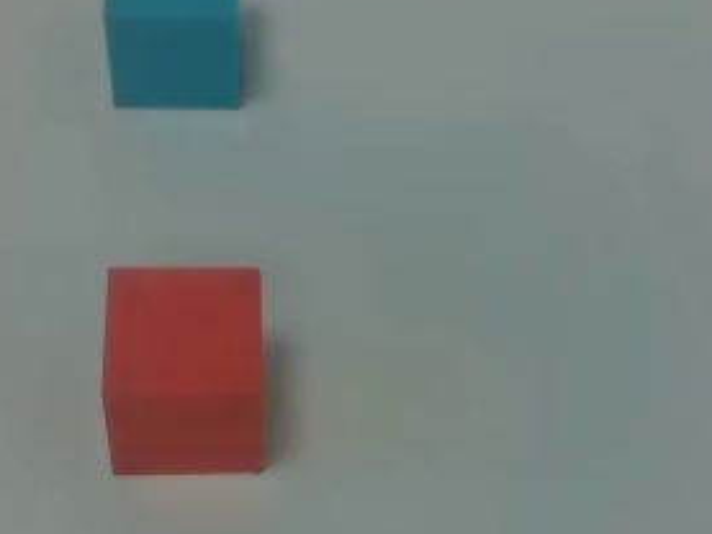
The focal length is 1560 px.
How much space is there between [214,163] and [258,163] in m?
0.014

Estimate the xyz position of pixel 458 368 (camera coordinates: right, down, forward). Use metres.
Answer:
(0.029, 0.029, 0.446)

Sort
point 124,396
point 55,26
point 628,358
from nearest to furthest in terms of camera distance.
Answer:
point 124,396, point 628,358, point 55,26

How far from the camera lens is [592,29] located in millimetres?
546

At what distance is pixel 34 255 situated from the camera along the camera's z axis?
0.465m

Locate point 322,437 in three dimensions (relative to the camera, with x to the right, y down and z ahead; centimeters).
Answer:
(-0.9, 4.7, 42.7)

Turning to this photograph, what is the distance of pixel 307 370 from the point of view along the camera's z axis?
0.442 m

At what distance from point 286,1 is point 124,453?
202 mm

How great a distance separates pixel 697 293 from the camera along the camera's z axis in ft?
1.539

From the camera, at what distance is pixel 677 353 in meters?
0.453

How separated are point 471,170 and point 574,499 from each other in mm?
125

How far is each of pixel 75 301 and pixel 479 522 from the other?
13.5 centimetres

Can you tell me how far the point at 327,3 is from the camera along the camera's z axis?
0.548 metres

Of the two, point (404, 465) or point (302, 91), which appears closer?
point (404, 465)

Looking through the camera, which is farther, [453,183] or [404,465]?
[453,183]

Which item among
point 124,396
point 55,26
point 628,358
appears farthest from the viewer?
point 55,26

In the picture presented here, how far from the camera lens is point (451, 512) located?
413 millimetres

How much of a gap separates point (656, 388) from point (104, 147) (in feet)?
0.615

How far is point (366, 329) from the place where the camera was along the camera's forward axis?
1.486ft

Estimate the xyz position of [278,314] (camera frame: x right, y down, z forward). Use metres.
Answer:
(-0.022, 0.014, 0.455)

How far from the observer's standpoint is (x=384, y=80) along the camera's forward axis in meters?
0.524

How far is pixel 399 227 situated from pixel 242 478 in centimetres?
10.4
